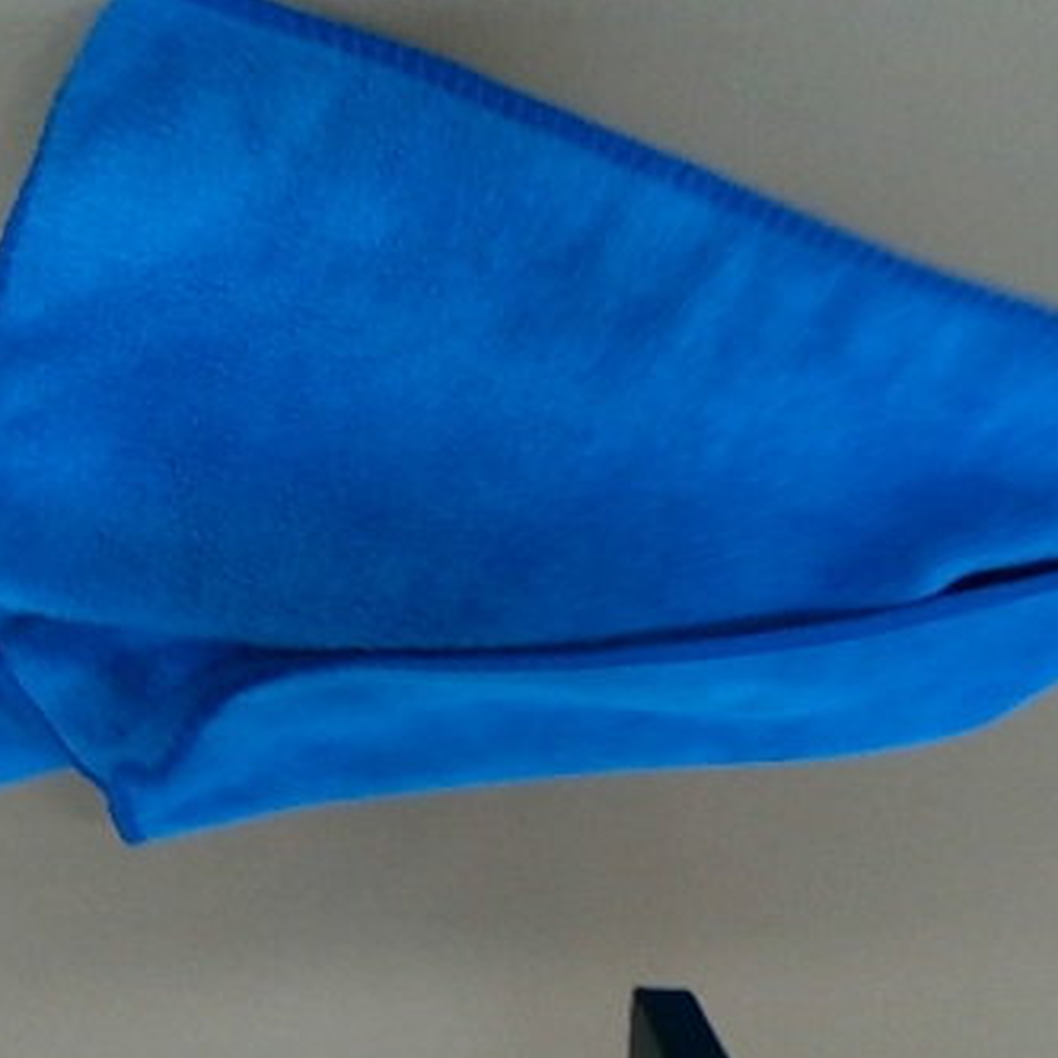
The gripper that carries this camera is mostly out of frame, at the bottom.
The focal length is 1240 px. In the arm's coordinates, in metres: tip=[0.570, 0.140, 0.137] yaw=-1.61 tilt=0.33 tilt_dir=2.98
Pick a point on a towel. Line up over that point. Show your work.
Towel: pixel (403, 431)
Going straight down, the gripper lands at: (326, 592)
Offset right in the picture ~ 0.017 m
Offset up in the picture ~ 0.036 m
Picture right, in the arm's axes = (cos(yaw), sin(yaw)) = (cos(-1.61), sin(-1.61)) = (-0.039, -0.999)
Picture up, in the arm's axes = (-sin(yaw), cos(yaw)) = (0.999, -0.039)
Move = offset right * picture right + offset up * picture up = 0.017 * (-0.039, -0.999) + 0.036 * (0.999, -0.039) = (0.035, -0.018) m
New position = tip + move = (0.570, 0.140) + (0.035, -0.018) = (0.605, 0.122) m
Length of the move = sqrt(0.035**2 + (-0.018)**2) = 0.039 m
Lined up already (within 0.02 m)? 0.039 >= 0.02, so no
